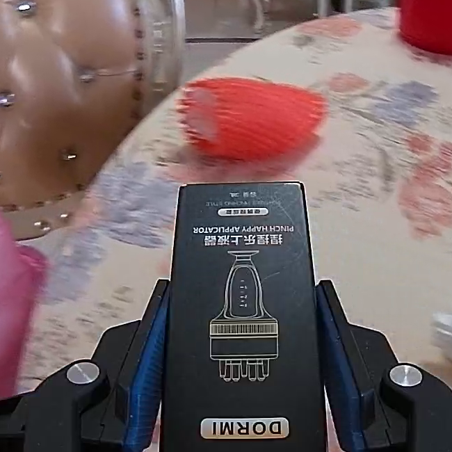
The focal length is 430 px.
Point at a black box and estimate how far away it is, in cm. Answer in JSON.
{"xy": [242, 374], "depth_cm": 9.4}
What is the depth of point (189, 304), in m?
0.107
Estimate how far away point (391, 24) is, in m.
0.666
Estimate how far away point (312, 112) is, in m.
0.379
